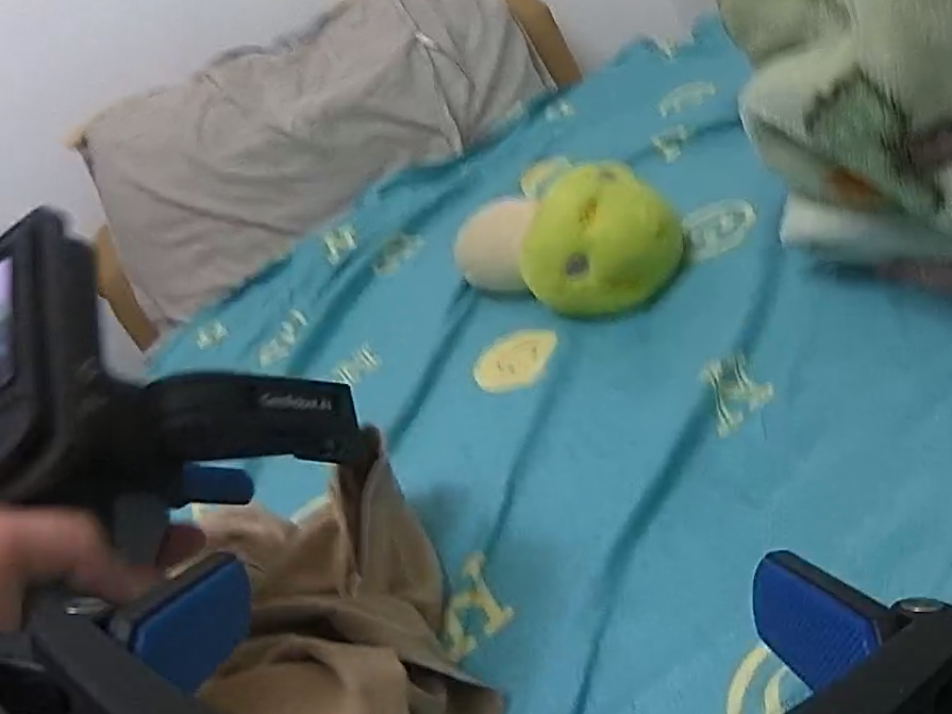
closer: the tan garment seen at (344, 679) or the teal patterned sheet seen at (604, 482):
tan garment
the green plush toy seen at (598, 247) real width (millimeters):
97
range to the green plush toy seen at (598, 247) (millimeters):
521
